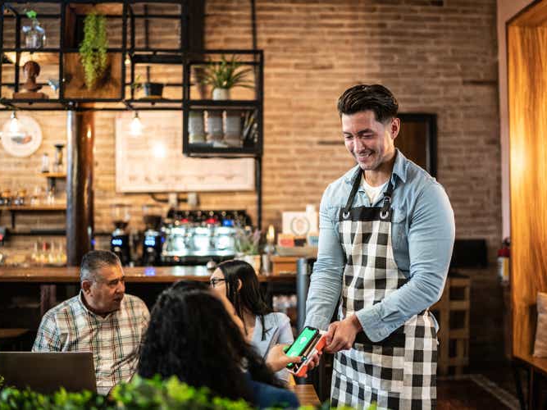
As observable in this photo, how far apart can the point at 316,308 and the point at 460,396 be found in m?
3.60

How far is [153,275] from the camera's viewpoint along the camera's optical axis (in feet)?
15.0

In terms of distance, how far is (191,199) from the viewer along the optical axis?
23.1 ft

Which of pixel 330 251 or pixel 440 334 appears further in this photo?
pixel 440 334

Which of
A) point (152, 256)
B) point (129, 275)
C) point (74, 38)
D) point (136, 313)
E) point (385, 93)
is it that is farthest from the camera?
point (152, 256)

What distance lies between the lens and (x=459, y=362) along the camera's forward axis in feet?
19.6

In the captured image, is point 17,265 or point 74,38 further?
point 17,265

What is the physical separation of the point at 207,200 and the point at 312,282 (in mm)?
4920

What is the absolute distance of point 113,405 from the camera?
48.4 inches

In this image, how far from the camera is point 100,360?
308 cm

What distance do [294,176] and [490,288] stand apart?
2549 mm

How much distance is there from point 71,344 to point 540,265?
353 centimetres

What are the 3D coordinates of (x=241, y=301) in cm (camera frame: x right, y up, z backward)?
(-15, -45, -289)

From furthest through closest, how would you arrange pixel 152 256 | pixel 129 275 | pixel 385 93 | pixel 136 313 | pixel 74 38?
pixel 152 256
pixel 74 38
pixel 129 275
pixel 136 313
pixel 385 93

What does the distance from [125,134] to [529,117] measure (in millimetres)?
4359

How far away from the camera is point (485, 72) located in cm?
713

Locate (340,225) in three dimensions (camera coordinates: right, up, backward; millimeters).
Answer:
(250, -75, -2310)

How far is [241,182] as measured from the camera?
7.10 metres

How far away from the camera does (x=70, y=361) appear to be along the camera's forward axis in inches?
79.7

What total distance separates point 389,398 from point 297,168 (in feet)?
16.6

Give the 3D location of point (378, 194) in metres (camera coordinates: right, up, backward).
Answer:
(0.38, 0.04, -2.24)

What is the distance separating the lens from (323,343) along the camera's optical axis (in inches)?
78.1
